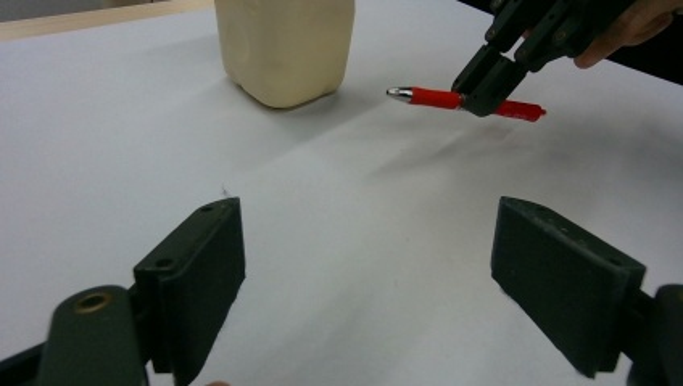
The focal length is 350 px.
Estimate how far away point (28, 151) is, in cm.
21.4
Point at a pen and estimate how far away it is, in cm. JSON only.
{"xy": [413, 95], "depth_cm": 23.2}
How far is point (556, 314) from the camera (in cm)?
7.9
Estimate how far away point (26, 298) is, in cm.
15.4
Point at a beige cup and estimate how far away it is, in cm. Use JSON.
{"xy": [285, 36], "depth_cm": 23.0}
